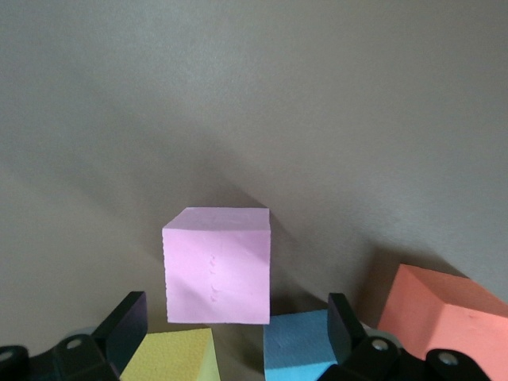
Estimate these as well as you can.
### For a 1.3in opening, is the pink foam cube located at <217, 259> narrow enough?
no

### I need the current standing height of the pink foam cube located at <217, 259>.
2.4in

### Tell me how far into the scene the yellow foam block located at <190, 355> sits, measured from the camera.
8.8in

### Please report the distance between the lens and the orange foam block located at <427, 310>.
7.8in

